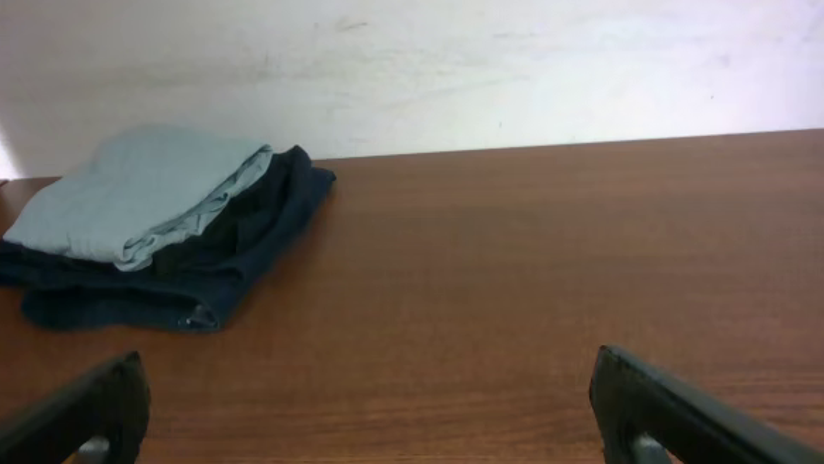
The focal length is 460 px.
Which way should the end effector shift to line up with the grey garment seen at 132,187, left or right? Pretty sure it's left.
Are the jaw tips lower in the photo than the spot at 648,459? No.
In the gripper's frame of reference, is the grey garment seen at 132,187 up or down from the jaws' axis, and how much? Move the gripper 0.099 m down.
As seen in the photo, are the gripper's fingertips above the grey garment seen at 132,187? No.
